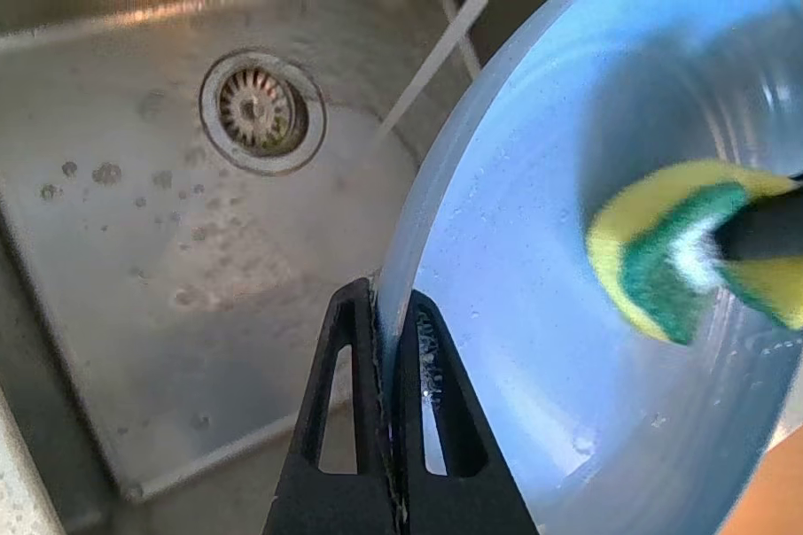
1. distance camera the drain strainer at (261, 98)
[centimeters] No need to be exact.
53
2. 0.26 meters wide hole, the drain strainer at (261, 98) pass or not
Yes.
